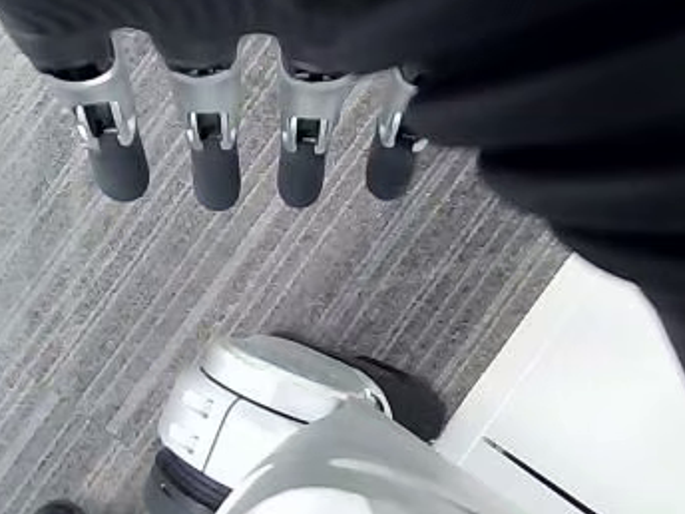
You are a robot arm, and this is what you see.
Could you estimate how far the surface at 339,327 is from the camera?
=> Roughly 24.0 inches.
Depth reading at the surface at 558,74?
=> Roughly 2.3 inches.
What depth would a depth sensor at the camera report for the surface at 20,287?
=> Roughly 23.7 inches.
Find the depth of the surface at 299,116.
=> Roughly 6.4 inches.
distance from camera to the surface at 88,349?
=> Roughly 23.9 inches.
